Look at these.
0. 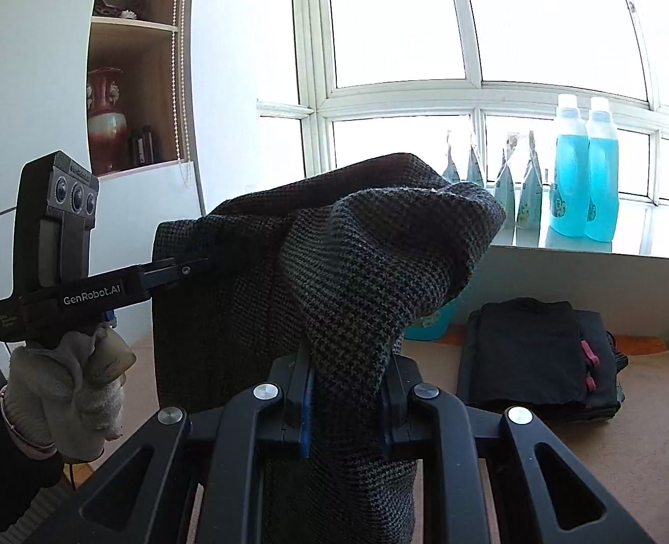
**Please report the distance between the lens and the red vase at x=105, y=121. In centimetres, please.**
59.6

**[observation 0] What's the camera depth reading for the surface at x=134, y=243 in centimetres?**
62.3

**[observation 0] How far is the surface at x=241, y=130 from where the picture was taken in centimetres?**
87.8

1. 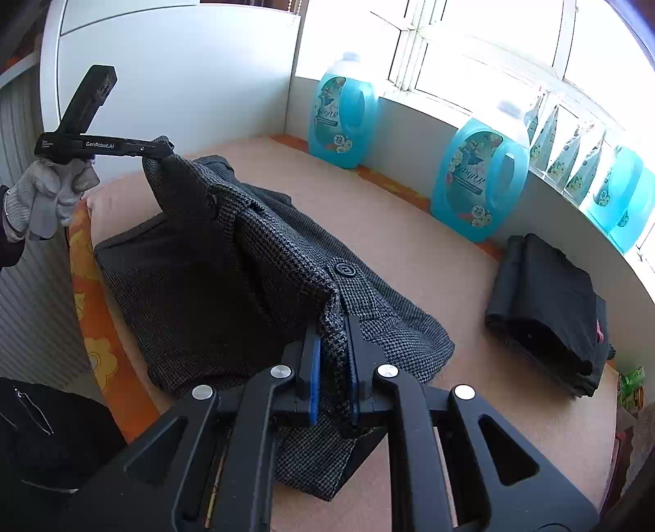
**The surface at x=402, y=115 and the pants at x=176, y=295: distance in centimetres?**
53.9

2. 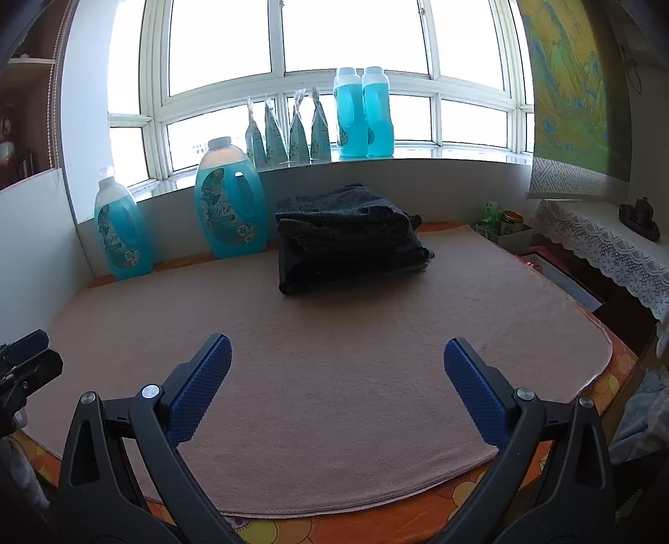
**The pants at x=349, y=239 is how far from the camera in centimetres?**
37.9

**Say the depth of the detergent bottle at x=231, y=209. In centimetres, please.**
53.2

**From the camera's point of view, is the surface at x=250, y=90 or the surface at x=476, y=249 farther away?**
surface at x=250, y=90

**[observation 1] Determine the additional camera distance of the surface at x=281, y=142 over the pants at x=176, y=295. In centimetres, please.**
42.2

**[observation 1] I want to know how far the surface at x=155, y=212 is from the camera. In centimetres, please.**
33.5

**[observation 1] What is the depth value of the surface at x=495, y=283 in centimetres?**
32.3

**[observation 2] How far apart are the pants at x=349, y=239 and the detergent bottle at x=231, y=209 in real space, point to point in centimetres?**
30.5

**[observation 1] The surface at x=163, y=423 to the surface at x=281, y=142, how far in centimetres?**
71.2

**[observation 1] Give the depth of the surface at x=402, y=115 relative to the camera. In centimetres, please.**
47.6

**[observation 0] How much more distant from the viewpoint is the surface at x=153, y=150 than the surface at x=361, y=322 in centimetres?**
65.9

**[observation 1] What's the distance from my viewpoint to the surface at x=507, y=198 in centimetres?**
36.7

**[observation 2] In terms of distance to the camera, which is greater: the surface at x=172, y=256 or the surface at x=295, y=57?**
surface at x=295, y=57

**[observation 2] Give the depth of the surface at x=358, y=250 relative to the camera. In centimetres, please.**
39.0

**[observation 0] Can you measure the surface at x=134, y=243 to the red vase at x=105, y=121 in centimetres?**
36.0

